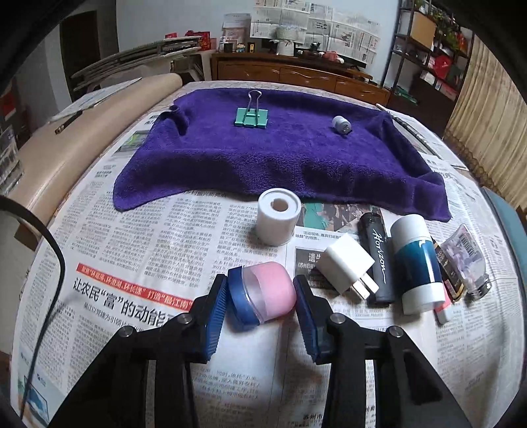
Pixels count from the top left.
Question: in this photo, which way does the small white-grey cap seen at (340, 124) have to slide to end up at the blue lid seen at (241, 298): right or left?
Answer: Left.

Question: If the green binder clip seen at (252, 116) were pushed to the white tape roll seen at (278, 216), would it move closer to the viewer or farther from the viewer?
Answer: Closer.

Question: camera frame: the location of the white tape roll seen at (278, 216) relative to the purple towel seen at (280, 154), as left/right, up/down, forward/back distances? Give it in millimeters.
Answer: 4 mm left, then 51 mm down, then 26 mm back.

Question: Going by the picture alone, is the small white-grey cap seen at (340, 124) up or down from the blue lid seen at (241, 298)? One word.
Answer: Up.

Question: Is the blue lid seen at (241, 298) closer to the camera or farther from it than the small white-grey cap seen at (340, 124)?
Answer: Closer.

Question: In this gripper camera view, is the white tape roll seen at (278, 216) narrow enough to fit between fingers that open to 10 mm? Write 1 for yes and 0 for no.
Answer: 0

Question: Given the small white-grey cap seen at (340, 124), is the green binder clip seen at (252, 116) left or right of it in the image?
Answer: Left.

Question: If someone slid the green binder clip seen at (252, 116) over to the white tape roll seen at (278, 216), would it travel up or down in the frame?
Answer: Down.

